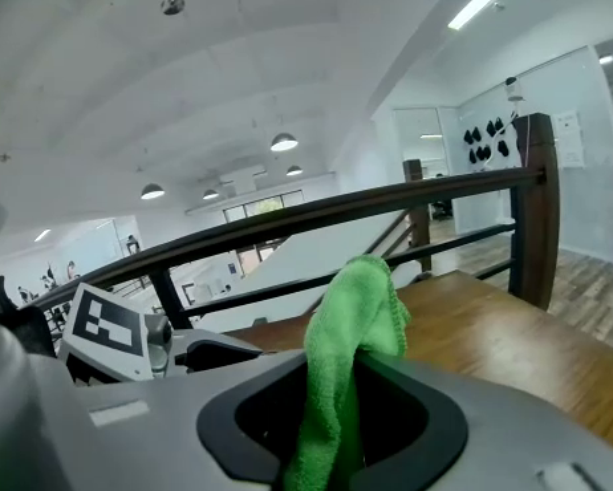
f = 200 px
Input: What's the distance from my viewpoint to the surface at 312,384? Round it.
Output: 8 centimetres
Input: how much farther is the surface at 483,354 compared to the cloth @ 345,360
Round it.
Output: 14 centimetres
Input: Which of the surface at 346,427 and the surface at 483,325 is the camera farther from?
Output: The surface at 483,325
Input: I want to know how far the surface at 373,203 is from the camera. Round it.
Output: 54 centimetres
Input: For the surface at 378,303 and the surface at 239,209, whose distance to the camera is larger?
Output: The surface at 239,209
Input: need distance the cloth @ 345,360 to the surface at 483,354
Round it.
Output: 32 centimetres
